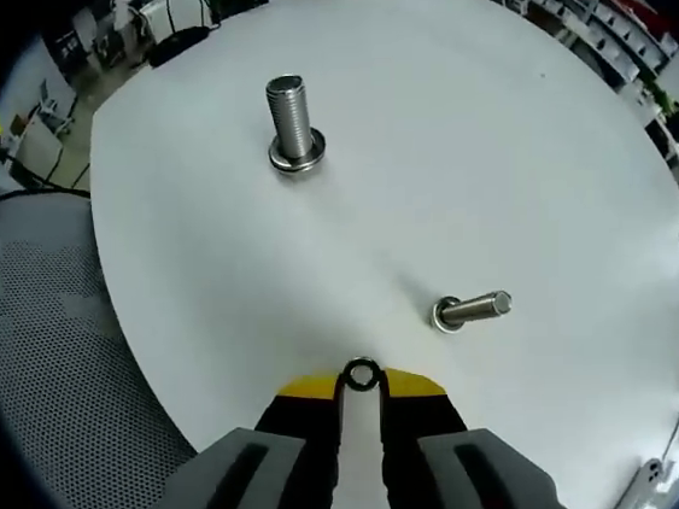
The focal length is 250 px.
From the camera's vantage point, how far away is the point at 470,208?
0.15 m

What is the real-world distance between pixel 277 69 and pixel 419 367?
0.944 feet

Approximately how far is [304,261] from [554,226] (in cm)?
19.6

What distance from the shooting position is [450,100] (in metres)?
0.19

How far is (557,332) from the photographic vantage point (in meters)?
0.13

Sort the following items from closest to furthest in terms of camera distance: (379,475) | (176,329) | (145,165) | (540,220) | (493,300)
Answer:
(493,300) → (379,475) → (176,329) → (540,220) → (145,165)

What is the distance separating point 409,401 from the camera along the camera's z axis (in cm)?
7.6

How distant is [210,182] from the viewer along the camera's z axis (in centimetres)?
16.4

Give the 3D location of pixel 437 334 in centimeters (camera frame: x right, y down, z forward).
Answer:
(5.5, 4.5, 13.1)

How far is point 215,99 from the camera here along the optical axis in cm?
19.6

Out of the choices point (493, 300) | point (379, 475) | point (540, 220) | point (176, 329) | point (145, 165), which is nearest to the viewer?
point (493, 300)

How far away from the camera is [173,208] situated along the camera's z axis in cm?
15.8

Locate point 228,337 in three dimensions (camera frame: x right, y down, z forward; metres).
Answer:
(-0.064, 0.047, 0.132)

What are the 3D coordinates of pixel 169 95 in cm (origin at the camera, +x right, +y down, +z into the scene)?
(-20.5, -18.9, 20.9)

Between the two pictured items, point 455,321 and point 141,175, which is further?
point 141,175

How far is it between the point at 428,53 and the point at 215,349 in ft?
1.18

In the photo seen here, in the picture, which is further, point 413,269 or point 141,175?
point 141,175

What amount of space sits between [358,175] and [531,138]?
191mm

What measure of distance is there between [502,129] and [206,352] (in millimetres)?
295

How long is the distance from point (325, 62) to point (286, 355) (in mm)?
267

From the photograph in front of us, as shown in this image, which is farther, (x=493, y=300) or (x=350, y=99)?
(x=350, y=99)

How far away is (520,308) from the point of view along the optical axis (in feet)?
0.44

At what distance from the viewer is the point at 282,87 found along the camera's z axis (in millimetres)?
101
